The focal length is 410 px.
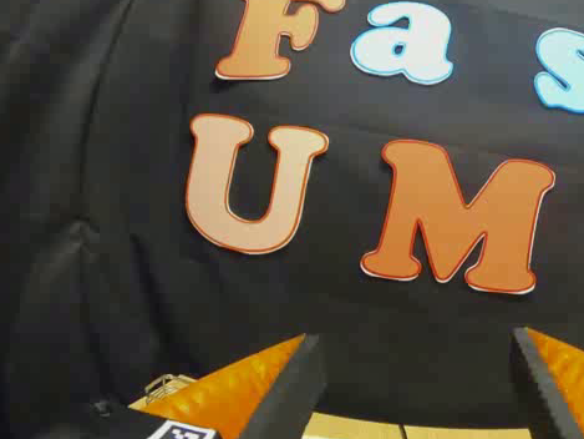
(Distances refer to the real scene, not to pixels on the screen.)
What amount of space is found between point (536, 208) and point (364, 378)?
0.548m

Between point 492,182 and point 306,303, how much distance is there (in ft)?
1.566

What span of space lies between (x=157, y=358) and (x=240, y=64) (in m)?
0.855

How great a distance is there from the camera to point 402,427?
2.404 feet

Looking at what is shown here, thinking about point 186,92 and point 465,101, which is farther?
point 186,92

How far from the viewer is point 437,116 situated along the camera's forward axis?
0.778 metres

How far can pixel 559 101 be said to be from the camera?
0.709 m

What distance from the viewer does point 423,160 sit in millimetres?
762

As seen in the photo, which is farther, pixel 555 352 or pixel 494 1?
pixel 494 1

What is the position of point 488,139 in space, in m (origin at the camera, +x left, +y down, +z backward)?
(-0.406, -0.185, -0.738)

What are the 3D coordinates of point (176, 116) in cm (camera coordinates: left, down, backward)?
(29.9, -27.0, -93.5)

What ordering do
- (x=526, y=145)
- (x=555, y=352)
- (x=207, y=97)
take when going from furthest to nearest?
(x=207, y=97)
(x=526, y=145)
(x=555, y=352)

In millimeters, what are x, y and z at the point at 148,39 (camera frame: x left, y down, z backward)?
(419, -509, -927)

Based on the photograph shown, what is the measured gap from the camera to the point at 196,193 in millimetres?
885

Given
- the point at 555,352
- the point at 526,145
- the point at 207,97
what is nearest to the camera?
the point at 555,352

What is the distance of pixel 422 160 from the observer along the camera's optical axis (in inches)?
30.04

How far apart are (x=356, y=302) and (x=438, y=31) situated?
2.379 feet

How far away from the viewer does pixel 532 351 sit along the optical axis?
4.50 inches

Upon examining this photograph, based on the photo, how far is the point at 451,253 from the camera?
29.27 inches

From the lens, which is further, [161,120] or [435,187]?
[161,120]

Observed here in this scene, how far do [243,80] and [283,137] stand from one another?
0.205 metres

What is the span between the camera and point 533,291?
70.3 centimetres

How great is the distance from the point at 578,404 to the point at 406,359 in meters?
0.765
